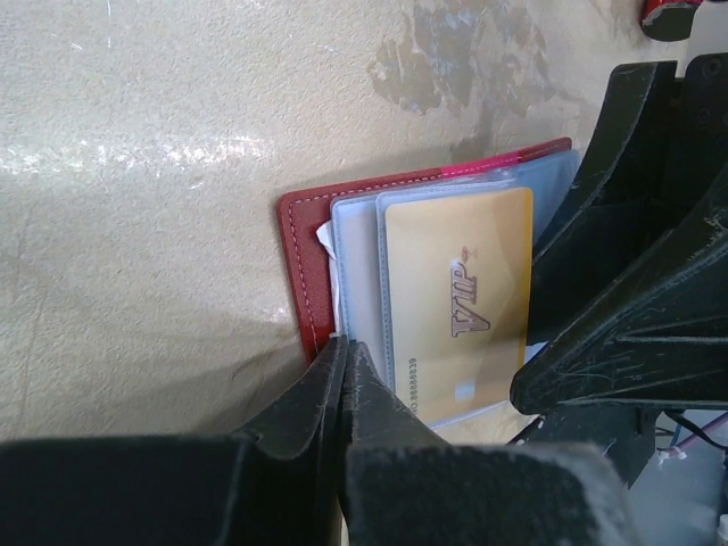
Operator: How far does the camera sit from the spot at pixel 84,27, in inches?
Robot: about 3.9in
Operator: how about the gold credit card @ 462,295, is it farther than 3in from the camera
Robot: yes
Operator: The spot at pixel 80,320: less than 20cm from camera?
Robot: yes
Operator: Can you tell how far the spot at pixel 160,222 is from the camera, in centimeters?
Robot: about 11.3cm
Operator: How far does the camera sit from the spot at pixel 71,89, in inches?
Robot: about 3.8in
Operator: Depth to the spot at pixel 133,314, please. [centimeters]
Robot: about 11.0cm
